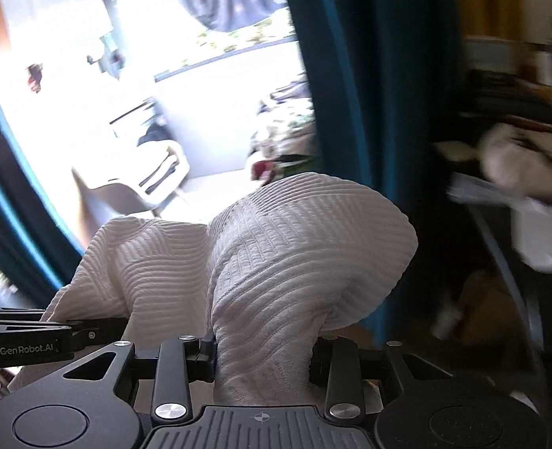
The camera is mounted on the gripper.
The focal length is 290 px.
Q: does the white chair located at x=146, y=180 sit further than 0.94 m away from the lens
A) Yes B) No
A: A
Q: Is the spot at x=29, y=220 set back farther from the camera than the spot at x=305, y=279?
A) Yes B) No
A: A
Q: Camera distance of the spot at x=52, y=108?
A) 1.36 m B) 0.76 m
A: A
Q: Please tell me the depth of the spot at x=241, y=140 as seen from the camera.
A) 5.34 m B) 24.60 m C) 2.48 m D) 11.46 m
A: C
